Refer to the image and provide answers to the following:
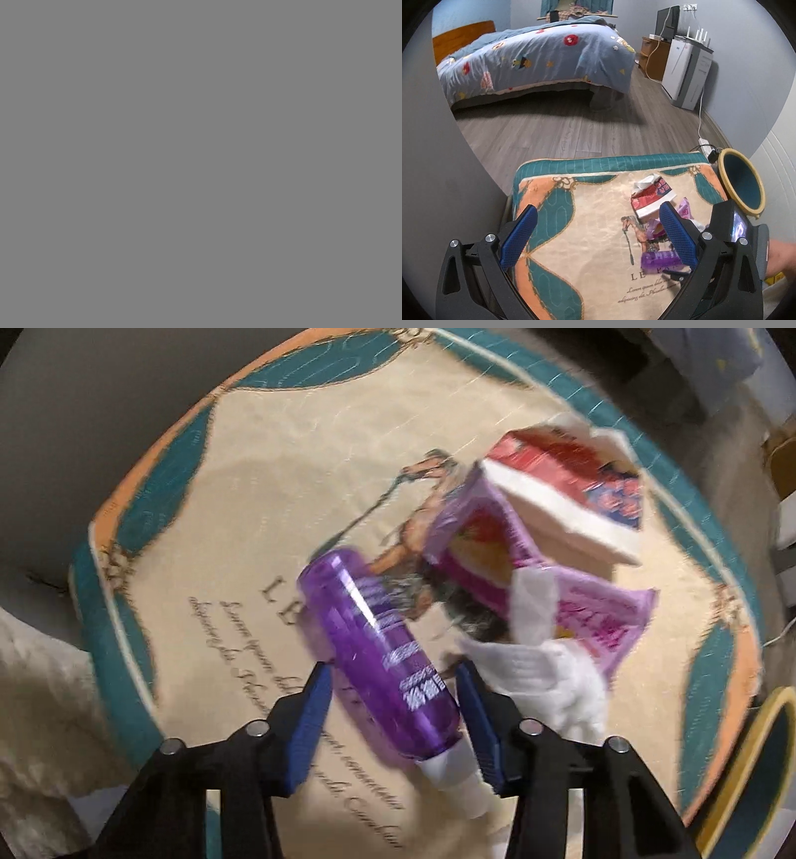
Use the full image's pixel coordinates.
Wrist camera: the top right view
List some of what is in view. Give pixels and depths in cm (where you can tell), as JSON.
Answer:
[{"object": "blue patterned quilt", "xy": [540, 57], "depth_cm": 66.3}, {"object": "yellow-rimmed bin", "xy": [742, 183]}]

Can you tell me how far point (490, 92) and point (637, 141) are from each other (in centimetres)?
103.4

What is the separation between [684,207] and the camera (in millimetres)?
265

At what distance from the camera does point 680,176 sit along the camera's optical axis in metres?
0.34

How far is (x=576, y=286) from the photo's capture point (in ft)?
0.62

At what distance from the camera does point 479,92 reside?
0.77m

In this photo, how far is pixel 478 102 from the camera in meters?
0.85

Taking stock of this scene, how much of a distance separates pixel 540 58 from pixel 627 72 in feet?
1.65

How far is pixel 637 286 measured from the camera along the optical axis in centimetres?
19.3

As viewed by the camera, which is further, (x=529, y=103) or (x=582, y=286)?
(x=529, y=103)

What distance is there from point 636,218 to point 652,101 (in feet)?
3.54

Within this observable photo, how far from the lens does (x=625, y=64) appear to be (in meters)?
0.67

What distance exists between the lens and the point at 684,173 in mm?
344

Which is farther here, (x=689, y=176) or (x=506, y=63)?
(x=506, y=63)

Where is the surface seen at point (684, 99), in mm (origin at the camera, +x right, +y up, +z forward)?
(715, 529, 1051)

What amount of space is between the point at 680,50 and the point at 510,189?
1.47 metres

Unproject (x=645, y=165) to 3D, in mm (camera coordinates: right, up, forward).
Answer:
(111, -7, 350)

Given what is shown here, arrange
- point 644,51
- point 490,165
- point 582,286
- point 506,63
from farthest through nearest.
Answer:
point 644,51, point 506,63, point 490,165, point 582,286
